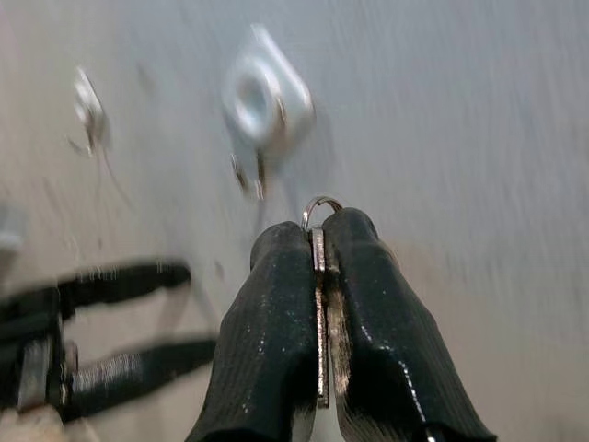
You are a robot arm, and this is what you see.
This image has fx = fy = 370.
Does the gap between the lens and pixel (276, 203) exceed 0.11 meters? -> yes
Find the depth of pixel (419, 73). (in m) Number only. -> 0.102
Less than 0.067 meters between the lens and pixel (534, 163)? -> no
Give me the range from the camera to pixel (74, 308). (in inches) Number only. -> 9.1
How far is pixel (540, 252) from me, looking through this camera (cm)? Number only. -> 9.2
